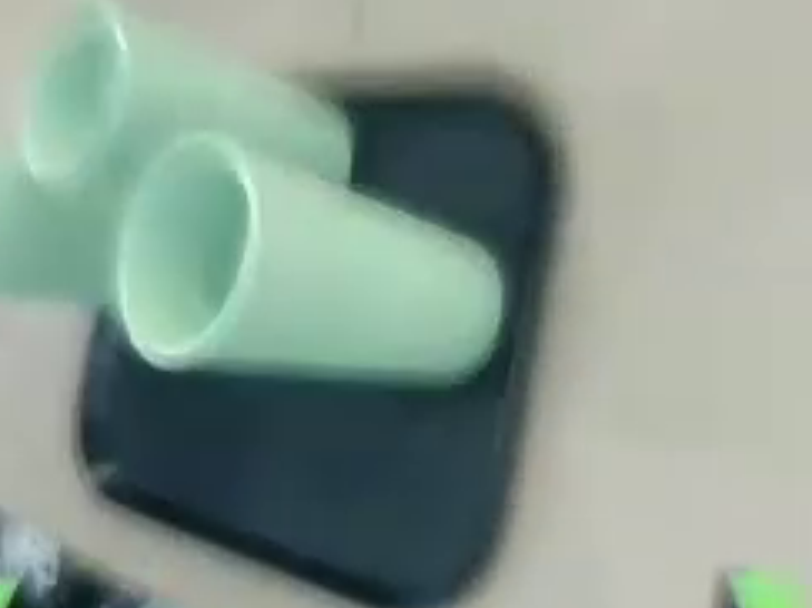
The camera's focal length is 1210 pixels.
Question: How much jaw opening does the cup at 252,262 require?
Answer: 82 mm.

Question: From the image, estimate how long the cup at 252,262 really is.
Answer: 170 mm.

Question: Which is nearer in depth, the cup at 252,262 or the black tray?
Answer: The cup.

